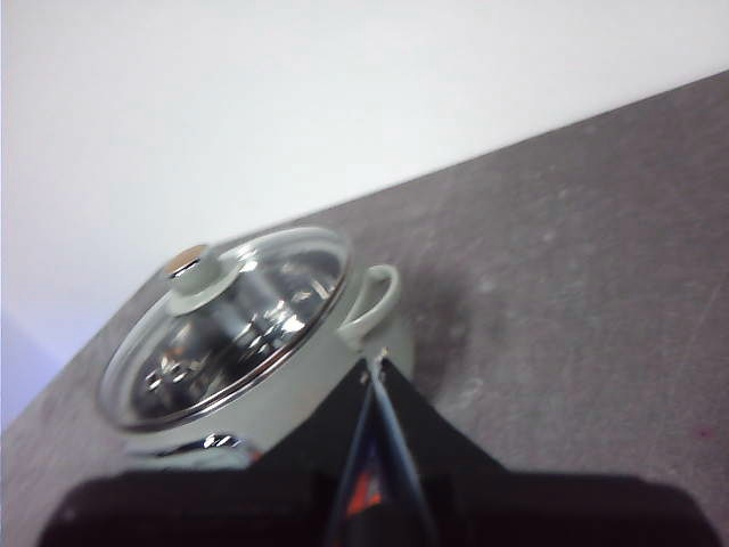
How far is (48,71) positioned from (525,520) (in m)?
1.115

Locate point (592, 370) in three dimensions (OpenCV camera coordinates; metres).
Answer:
(0.162, 0.074, 0.382)

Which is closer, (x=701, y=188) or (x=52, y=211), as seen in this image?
(x=701, y=188)

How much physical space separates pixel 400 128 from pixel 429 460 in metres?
0.779

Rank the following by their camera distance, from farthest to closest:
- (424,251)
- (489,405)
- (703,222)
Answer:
(424,251), (703,222), (489,405)

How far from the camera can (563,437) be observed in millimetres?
353

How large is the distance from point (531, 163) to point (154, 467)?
569 millimetres

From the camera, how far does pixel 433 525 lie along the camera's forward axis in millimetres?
69

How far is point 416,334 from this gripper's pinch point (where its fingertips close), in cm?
38.6

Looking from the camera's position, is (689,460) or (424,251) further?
(424,251)

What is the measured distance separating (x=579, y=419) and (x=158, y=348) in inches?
14.58

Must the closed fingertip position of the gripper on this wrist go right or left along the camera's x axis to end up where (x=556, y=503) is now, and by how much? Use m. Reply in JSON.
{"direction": "right", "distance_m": 0.019}

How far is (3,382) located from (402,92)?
125.8 centimetres

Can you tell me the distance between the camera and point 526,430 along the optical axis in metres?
0.370

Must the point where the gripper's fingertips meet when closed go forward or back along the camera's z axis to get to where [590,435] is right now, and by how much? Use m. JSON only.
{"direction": "forward", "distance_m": 0.209}

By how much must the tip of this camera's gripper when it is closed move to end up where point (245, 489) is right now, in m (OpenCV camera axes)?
(-0.013, -0.003, -0.079)

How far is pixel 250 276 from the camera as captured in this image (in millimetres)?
456

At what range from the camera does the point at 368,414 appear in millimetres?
108

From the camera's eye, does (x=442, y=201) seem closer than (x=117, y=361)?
No

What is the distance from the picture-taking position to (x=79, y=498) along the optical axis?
5.4cm

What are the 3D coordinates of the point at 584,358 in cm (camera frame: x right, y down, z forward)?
(16.2, 6.6, 39.5)

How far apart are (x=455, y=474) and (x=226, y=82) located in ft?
2.912

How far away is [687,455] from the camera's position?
0.305 m

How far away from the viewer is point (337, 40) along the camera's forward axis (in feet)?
2.483

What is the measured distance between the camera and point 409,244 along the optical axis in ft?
2.205

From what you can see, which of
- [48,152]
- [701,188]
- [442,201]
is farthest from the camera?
[48,152]

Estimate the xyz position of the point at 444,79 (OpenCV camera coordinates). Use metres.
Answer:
(0.104, -0.281, 0.752)
